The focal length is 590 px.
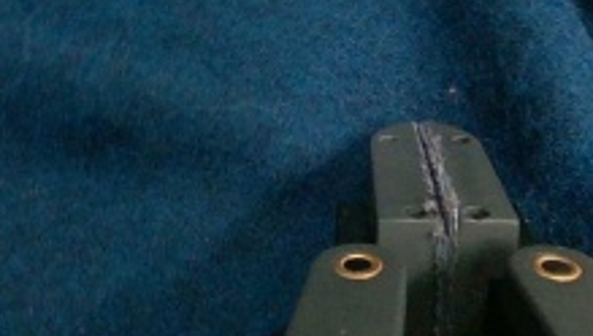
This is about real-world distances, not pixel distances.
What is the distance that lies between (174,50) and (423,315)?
59mm

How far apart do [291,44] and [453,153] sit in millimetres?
35

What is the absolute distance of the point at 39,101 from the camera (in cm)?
10.0

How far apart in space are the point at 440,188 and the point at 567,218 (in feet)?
0.095

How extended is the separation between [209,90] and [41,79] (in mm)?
26

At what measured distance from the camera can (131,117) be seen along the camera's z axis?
9.9cm

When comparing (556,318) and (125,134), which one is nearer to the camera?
(556,318)

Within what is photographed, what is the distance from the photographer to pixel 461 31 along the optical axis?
0.103m

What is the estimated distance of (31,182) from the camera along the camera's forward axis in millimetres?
101

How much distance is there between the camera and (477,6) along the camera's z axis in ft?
0.332

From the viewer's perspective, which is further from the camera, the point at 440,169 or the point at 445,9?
the point at 445,9

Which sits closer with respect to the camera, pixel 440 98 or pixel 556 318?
pixel 556 318

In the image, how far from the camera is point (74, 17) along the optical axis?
101 mm

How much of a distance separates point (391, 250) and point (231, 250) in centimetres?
3.2

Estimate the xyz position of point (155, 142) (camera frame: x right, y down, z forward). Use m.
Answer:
(-0.023, -0.004, 0.100)

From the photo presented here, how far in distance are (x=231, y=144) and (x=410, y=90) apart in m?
0.033

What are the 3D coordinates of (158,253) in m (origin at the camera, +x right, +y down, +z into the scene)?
(-0.022, 0.014, 0.099)

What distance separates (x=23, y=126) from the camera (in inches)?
3.98

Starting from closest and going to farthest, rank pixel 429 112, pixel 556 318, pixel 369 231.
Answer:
1. pixel 556 318
2. pixel 369 231
3. pixel 429 112

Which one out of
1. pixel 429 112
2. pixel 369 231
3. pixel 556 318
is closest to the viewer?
pixel 556 318

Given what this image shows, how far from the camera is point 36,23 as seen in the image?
0.328 feet

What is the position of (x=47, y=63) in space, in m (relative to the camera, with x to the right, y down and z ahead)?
(-0.039, -0.017, 0.098)

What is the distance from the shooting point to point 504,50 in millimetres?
97
